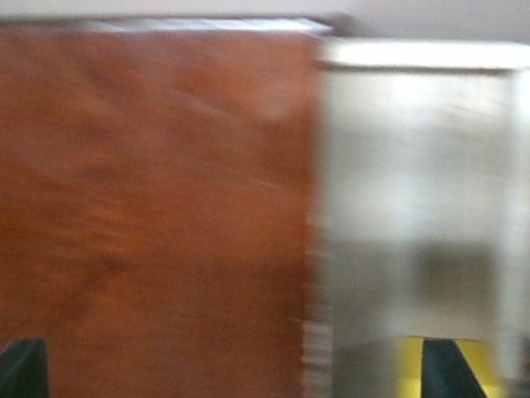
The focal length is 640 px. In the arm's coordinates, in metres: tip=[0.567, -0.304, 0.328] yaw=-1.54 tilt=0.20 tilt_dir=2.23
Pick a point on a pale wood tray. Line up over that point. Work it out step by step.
Pale wood tray: pixel (415, 165)
Spot straight below the gripper: (295, 202)
Error right in the image ≈ 0.059 m
Error up in the image ≈ -0.011 m (as if seen from straight overhead; perspective puts the point's pixel above the landing spot)
Image right, in the arm's axes = (cos(yaw), sin(yaw)) = (cos(-1.54), sin(-1.54)) = (0.031, -1.000)
Image up, in the arm's axes = (-sin(yaw), cos(yaw)) = (1.000, 0.031)
Move = error right · image right + error up · image up = 0.059 · (0.031, -1.000) + (-0.011) · (1.000, 0.031) = (-0.009, -0.059) m
Target = tip + move = (0.567, -0.304) + (-0.009, -0.059) = (0.558, -0.363) m
Distance to move = √((-0.009)² + (-0.059)²) = 0.060 m
Lined up to begin with (within 0.02 m)? 0.060 ≥ 0.02, so no
